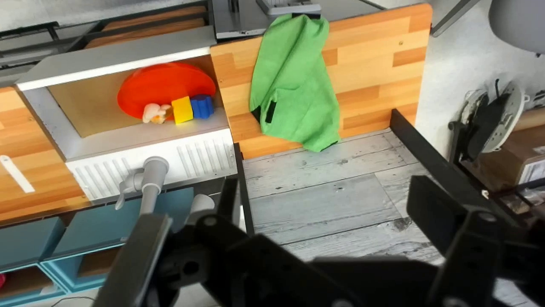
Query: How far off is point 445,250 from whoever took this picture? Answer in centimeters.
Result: 12.9 cm.
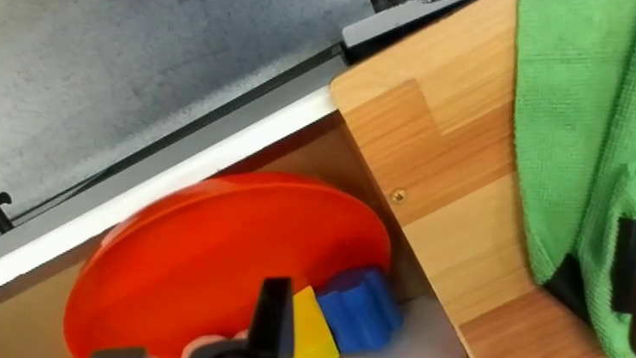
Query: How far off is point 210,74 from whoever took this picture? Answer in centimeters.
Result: 84.7 cm.
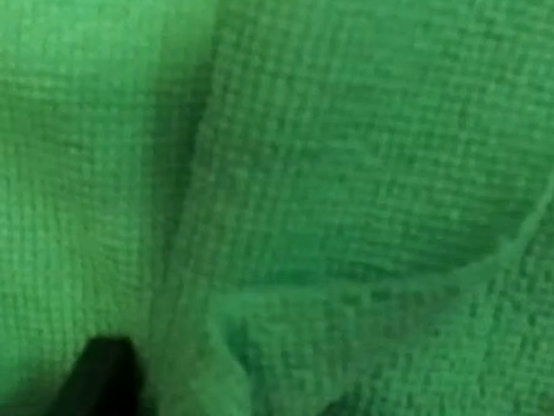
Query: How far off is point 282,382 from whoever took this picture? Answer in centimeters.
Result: 13.7 cm.
